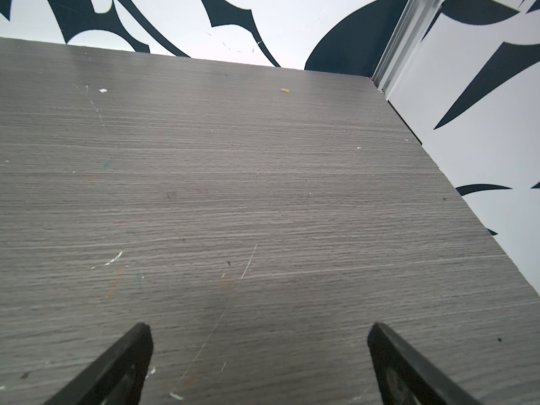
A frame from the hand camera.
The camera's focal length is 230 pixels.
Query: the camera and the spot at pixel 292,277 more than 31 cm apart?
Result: No.
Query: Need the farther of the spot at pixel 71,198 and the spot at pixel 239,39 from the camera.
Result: The spot at pixel 239,39.
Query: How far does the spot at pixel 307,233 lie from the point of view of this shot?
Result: 19.3 cm.
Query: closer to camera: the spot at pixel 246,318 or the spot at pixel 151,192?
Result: The spot at pixel 246,318.
